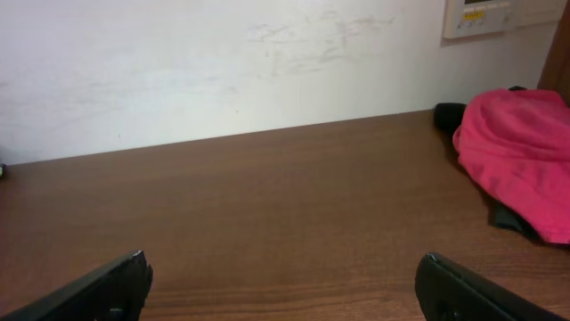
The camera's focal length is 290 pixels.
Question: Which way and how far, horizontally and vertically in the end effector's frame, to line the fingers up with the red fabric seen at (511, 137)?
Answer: Right by 30.9 centimetres, down by 6.3 centimetres

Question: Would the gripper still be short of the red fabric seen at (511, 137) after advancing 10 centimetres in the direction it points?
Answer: Yes

